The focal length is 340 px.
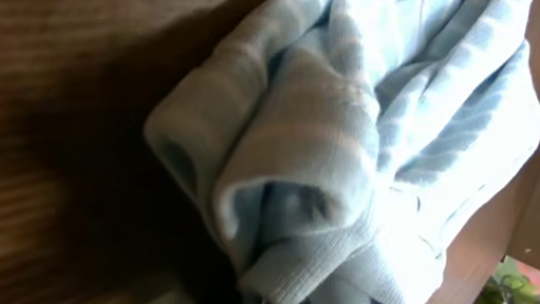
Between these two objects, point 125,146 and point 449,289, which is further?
point 449,289

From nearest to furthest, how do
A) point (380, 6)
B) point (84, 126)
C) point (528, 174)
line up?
point (84, 126)
point (380, 6)
point (528, 174)

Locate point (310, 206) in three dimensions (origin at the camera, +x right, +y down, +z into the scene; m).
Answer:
(0.008, 0.011, 0.070)

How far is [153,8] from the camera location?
0.208 feet

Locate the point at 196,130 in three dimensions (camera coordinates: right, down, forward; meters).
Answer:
(-0.014, -0.004, 0.067)

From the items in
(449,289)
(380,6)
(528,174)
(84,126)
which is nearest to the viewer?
(84,126)

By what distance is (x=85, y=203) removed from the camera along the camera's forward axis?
67 millimetres

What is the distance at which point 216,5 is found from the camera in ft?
0.237

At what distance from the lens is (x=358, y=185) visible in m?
0.066

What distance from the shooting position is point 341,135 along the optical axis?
0.216ft

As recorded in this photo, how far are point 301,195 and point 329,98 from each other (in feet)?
0.067

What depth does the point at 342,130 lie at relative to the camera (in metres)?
0.066

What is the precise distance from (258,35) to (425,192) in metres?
0.076

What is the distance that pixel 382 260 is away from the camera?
9.0 centimetres

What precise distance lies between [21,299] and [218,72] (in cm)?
5.8

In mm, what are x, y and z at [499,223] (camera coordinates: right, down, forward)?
(361, 112, 551)

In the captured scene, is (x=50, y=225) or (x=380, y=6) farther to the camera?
(x=380, y=6)

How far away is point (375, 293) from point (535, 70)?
0.362 metres

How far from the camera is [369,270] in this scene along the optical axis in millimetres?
90

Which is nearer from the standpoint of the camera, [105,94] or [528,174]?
[105,94]

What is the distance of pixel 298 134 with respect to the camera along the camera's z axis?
65mm

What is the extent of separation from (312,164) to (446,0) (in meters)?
0.101

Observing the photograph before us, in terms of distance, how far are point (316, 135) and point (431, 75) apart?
69 mm
